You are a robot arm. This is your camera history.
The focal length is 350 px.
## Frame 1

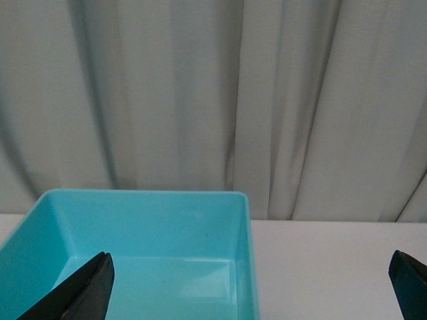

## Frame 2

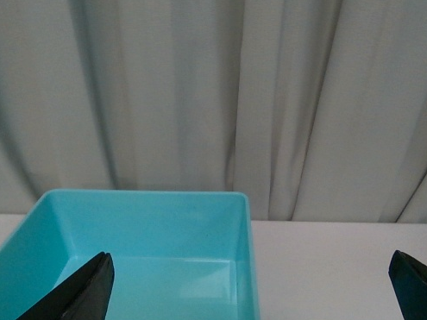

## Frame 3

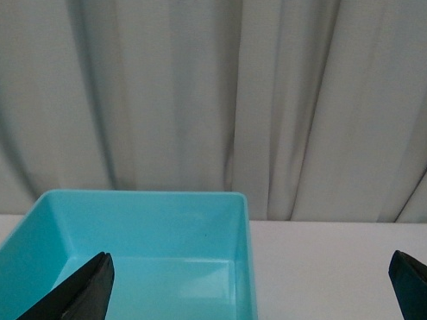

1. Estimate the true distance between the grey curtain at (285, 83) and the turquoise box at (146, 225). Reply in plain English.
Straight-line distance, the grey curtain at (285, 83) to the turquoise box at (146, 225): 0.243 metres.
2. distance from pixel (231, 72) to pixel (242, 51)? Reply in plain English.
Measured in 3D, the distance from pixel (231, 72) to pixel (242, 51) is 0.035 metres.
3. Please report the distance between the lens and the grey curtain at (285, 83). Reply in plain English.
The grey curtain at (285, 83) appears at a camera distance of 0.412 metres.
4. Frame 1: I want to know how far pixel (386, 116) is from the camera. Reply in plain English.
Pixel (386, 116) appears at a camera distance of 0.423 metres.
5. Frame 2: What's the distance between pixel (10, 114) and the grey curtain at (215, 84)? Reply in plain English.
distance from pixel (10, 114) to the grey curtain at (215, 84) is roughly 0.274 metres
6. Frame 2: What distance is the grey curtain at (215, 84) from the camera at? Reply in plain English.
The grey curtain at (215, 84) lies at roughly 0.416 metres from the camera.
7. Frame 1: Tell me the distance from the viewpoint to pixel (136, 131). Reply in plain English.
Pixel (136, 131) is at a depth of 0.436 metres.
